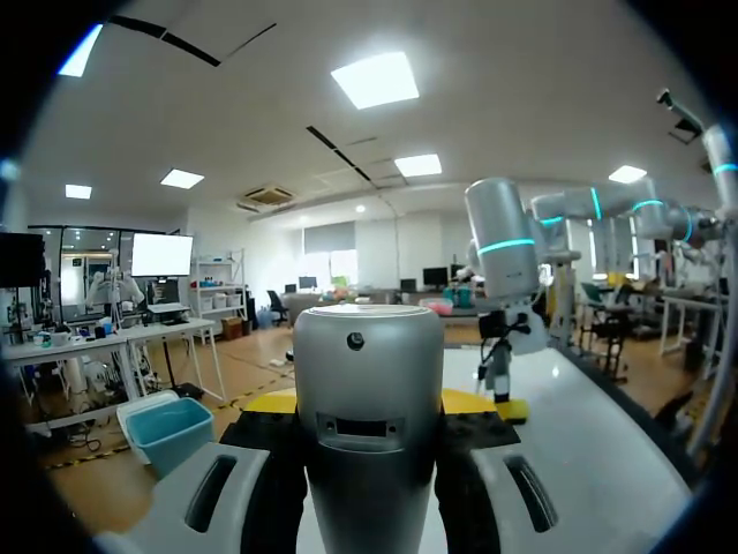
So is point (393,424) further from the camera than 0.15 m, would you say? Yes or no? No.
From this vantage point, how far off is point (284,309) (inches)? 209.6 in.
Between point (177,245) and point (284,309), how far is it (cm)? 386.2 cm.
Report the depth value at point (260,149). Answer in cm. 237.4 cm.
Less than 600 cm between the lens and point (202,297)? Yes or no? Yes.
